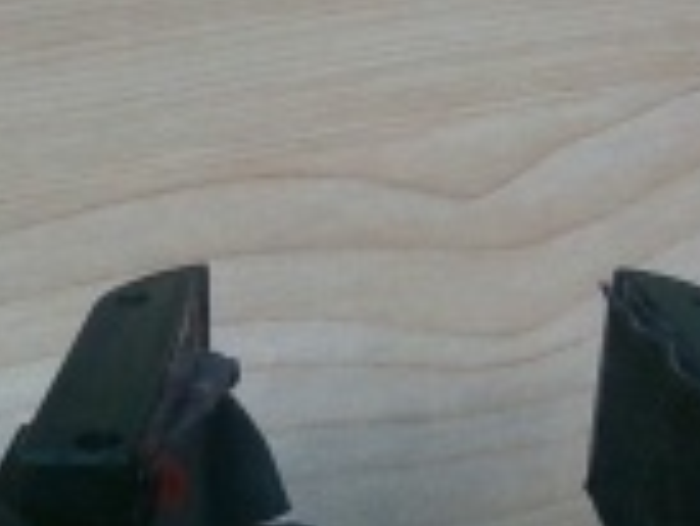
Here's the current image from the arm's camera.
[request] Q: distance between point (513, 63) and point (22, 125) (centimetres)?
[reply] 8.0
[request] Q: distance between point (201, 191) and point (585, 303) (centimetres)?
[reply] 5.9
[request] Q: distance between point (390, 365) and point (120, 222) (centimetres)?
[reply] 4.6
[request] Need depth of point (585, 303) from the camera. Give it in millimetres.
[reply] 157
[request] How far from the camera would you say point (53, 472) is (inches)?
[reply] 2.9
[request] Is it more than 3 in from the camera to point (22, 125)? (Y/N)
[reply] Y
